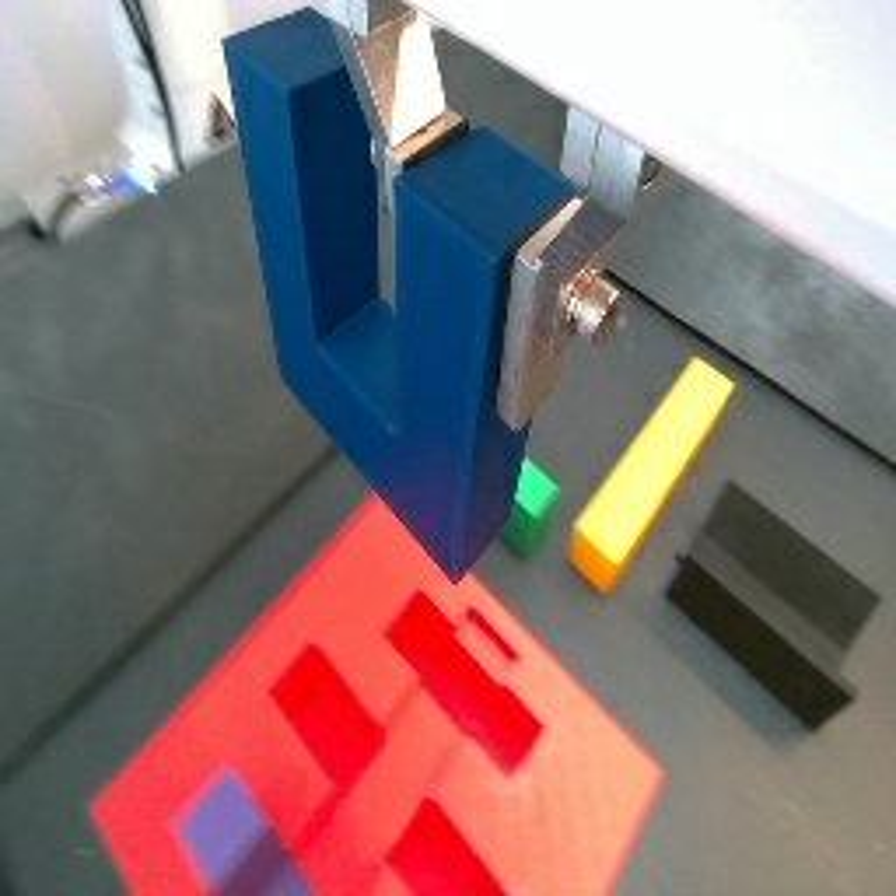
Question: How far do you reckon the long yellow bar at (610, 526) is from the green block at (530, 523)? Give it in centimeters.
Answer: About 6.1 centimeters apart.

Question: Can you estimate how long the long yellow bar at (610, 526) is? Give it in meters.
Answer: It's 0.201 meters long.

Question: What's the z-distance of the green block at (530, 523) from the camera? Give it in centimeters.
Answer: I'd say 42.0 centimeters.

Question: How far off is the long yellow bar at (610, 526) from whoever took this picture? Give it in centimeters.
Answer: Somewhere near 41.8 centimeters.

